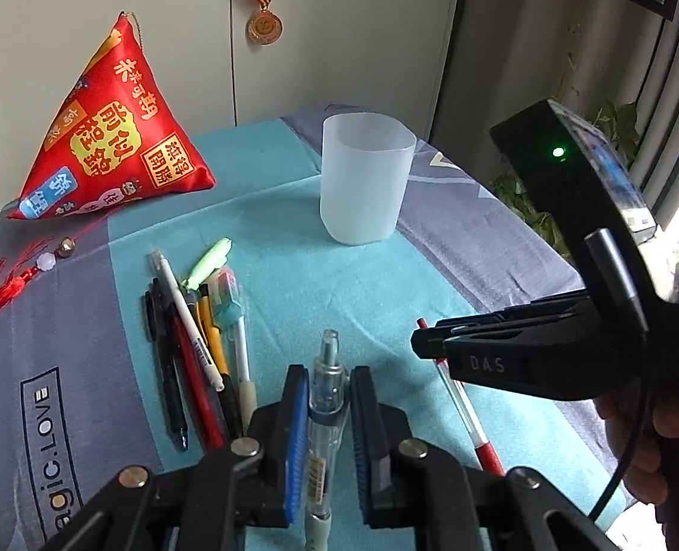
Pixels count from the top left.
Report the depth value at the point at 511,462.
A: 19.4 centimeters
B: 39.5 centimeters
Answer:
A
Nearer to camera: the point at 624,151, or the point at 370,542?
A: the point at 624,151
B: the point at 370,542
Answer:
B
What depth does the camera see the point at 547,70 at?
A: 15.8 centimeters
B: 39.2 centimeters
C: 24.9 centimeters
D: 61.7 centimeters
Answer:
D
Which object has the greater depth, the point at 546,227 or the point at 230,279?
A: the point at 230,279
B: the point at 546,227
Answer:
B
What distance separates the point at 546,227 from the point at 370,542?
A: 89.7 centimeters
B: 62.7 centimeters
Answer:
B
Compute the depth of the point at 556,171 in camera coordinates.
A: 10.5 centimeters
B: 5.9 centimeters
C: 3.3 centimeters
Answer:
A
